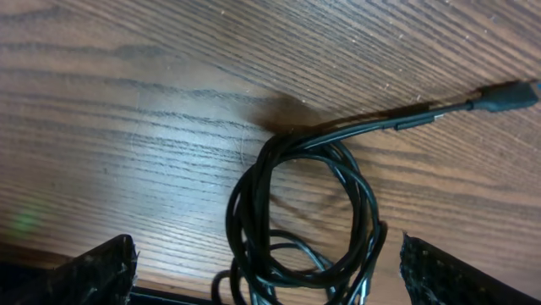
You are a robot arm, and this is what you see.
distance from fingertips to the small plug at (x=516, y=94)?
around 171 mm

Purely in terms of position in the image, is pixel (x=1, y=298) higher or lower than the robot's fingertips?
lower

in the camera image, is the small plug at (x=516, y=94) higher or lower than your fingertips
higher

